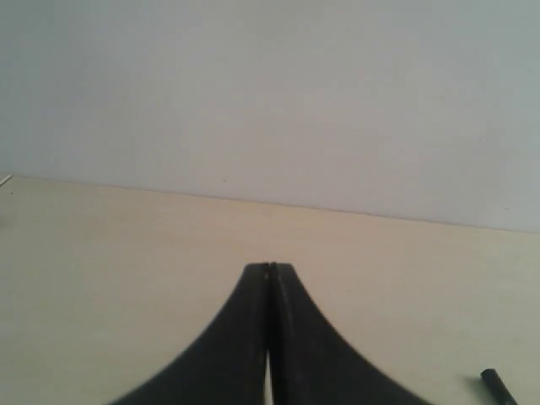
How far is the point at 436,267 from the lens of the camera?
1.947 feet

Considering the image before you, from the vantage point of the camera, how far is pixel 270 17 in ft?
1.83

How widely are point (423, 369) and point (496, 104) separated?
0.39m

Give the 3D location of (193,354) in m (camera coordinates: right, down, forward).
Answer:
(-0.013, 0.029, 0.072)

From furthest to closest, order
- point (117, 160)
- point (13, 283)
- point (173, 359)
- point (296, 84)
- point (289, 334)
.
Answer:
point (117, 160), point (296, 84), point (13, 283), point (173, 359), point (289, 334)

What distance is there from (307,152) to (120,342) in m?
0.38

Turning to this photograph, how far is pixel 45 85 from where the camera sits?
2.000ft

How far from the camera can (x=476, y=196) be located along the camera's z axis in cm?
68.3

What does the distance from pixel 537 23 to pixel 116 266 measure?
63.0 centimetres

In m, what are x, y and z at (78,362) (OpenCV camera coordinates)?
(-0.178, 0.167, 0.392)

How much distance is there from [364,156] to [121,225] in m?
0.38

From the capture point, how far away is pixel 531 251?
0.66 m

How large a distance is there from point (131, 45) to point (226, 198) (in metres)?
0.28

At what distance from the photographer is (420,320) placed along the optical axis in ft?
1.62

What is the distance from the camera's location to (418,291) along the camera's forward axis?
0.54 m

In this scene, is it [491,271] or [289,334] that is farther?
[491,271]

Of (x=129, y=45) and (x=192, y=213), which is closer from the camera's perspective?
(x=129, y=45)

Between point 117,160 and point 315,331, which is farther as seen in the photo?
point 117,160

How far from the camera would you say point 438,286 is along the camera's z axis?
1.821 feet

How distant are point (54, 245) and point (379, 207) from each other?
0.49 m

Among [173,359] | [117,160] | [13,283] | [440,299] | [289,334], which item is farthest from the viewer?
[117,160]

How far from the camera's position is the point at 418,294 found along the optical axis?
1.758ft

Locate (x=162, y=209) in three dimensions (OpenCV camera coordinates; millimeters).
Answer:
(-167, 41, 656)
